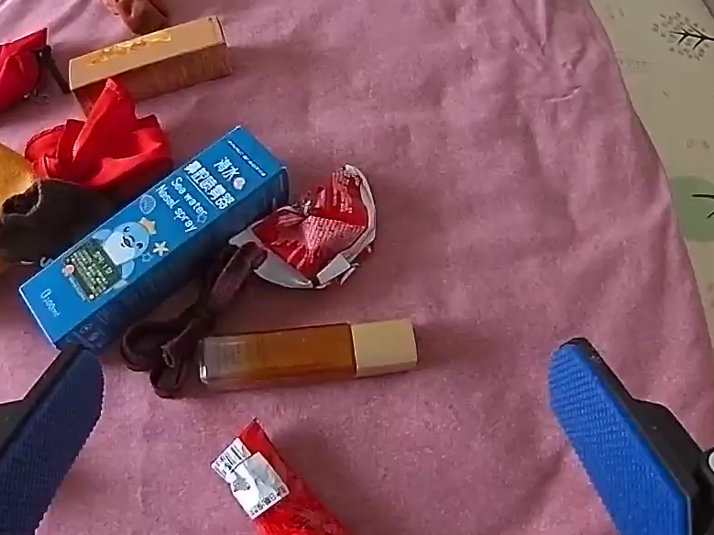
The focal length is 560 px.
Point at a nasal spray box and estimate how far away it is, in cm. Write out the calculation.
Position in the image: (153, 236)
Edges: (128, 204), (185, 278)
Size in the image = √((185 − 128)² + (278 − 204)²) = 93 px
Physical size ≈ 5.6 cm
Depth = focal length × physical size / size in the image = 560 × 5.6 / 93 = 33.7 cm
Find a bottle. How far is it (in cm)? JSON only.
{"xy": [309, 351], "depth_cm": 30.0}
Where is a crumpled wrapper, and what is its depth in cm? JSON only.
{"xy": [319, 236], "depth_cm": 33.5}
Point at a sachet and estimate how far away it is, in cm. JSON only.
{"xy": [295, 518], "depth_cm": 25.3}
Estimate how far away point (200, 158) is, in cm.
34.3
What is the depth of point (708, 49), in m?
1.241
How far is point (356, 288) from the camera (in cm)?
34.7
